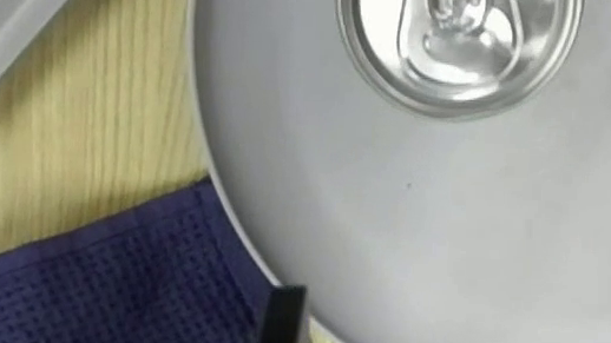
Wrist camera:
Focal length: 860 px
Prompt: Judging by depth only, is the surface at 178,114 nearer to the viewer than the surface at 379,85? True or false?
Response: false

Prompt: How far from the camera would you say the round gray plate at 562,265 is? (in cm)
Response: 31.6

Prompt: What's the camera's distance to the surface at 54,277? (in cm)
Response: 30.4

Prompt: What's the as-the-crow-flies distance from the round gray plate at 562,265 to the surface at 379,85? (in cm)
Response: 15.1

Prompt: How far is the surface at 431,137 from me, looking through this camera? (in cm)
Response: 30.7

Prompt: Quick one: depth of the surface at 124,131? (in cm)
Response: 32.2

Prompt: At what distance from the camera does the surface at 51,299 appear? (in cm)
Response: 30.2

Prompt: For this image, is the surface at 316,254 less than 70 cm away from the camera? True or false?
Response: true

